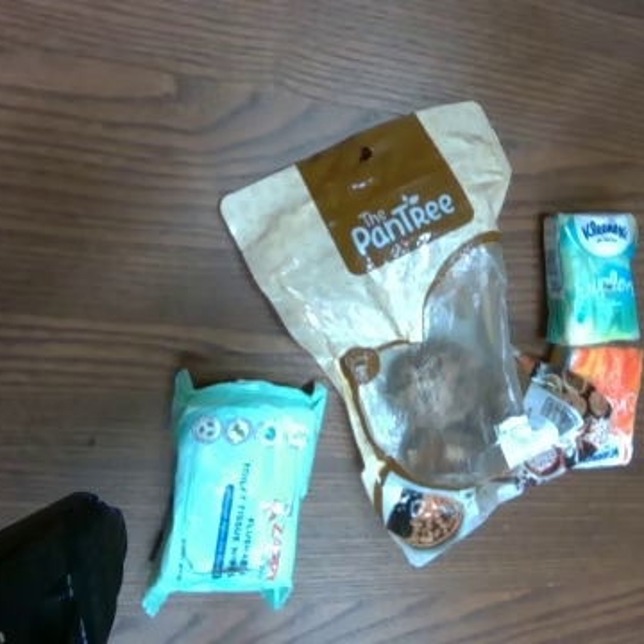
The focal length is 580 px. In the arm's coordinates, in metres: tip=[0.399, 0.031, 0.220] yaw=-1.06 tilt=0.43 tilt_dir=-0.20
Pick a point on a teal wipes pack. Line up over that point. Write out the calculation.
Teal wipes pack: pixel (247, 423)
Where the gripper would land: (268, 331)
Gap right in the image ≈ -0.013 m
Gap up in the image ≈ -0.043 m
Image right, in the arm's axes = (cos(yaw), sin(yaw)) = (cos(-1.06), sin(-1.06)) = (0.489, -0.872)
Image up, in the arm's axes = (-sin(yaw), cos(yaw)) = (0.872, 0.489)
Move = gap right × image right + gap up × image up = -0.013 × (0.489, -0.872) + (-0.043) × (0.872, 0.489) = (-0.044, -0.010) m
Target = tip + move = (0.399, 0.031) + (-0.044, -0.010) = (0.355, 0.021) m
Distance to move = √((-0.044)² + (-0.010)²) = 0.045 m
Already lined up (within 0.02 m)? 0.045 ≥ 0.02, so no
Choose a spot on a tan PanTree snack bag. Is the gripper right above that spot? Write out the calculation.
Tan PanTree snack bag: pixel (362, 229)
Where the gripper would land: (268, 331)
Gap right in the image ≈ 0.044 m
Gap up in the image ≈ 0.053 m
Image right, in the arm's axes = (cos(yaw), sin(yaw)) = (cos(-1.06), sin(-1.06)) = (0.489, -0.872)
Image up, in the arm's axes = (-sin(yaw), cos(yaw)) = (0.872, 0.489)
Move = gap right × image right + gap up × image up = 0.044 × (0.489, -0.872) + 0.053 × (0.872, 0.489) = (0.068, -0.012) m
Target = tip + move = (0.399, 0.031) + (0.068, -0.012) = (0.467, 0.019) m
Distance to move = √(0.068² + (-0.012)²) = 0.069 m
Lined up (within 0.02 m)? 0.069 ≥ 0.02, so no
